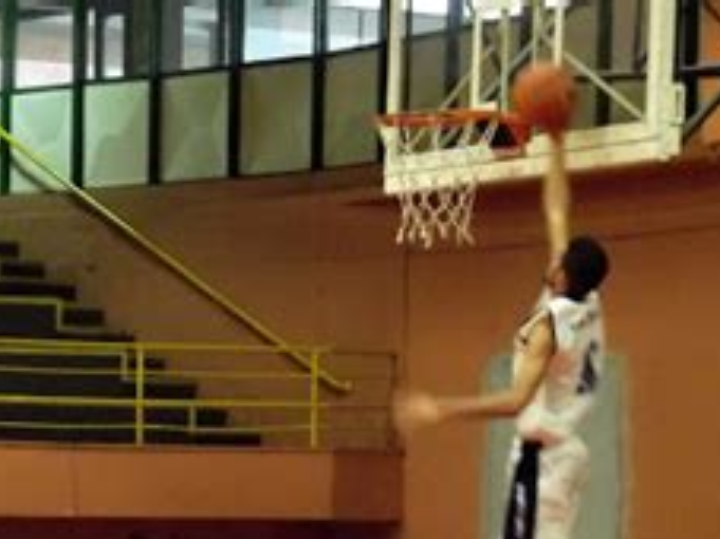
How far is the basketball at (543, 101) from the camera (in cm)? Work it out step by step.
Opposite edges: (544, 60), (544, 132)
True span ≈ 23.4 cm
Span in the image = 132 − 60 = 72 px
Focal length ≈ 2680 px
Distance from the camera = focal length × true span / span in the image = 2680 × 23.4 / 72 = 871.0 cm
